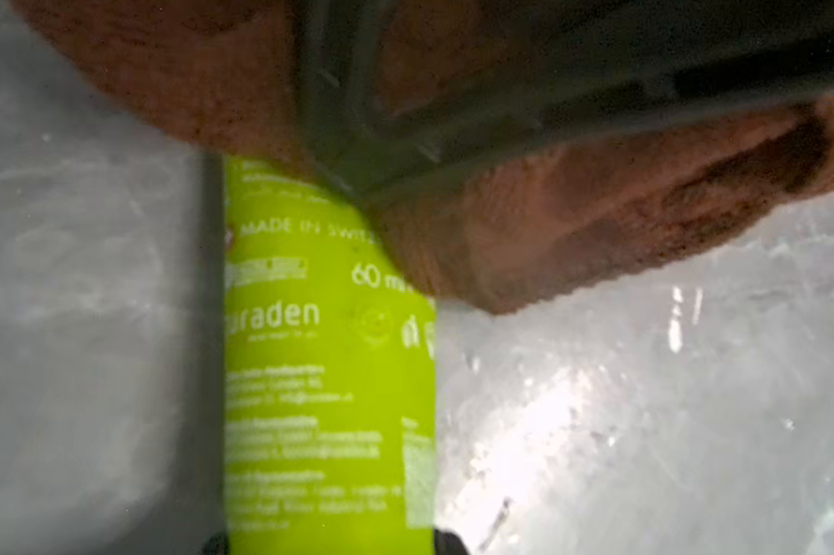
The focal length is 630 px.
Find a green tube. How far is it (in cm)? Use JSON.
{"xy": [327, 321], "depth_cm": 9.0}
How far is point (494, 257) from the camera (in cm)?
10.0
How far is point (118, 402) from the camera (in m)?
0.10
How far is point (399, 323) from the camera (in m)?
0.09
